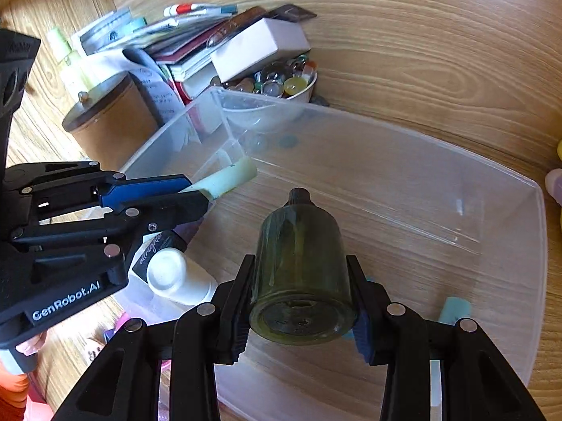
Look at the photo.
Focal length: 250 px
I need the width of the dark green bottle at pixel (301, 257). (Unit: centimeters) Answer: About 3.5 centimeters across.
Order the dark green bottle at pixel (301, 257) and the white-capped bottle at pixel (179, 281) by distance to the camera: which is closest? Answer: Should be the dark green bottle.
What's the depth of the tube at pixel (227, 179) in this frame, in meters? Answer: Roughly 0.149 meters.
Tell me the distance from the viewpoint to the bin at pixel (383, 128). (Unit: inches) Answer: Maybe 5.3 inches.
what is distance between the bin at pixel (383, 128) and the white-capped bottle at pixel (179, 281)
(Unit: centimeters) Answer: I'd say 14.2 centimeters.
